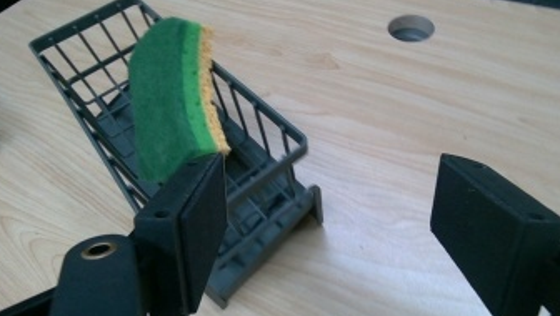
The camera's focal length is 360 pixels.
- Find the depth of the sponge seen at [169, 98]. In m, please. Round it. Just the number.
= 0.22
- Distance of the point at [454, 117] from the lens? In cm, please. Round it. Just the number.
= 31
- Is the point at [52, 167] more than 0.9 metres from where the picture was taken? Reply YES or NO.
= NO.
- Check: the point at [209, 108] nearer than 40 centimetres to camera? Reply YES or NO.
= YES.
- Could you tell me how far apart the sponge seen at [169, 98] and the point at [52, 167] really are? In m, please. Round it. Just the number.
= 0.21
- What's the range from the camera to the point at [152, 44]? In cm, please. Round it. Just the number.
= 24
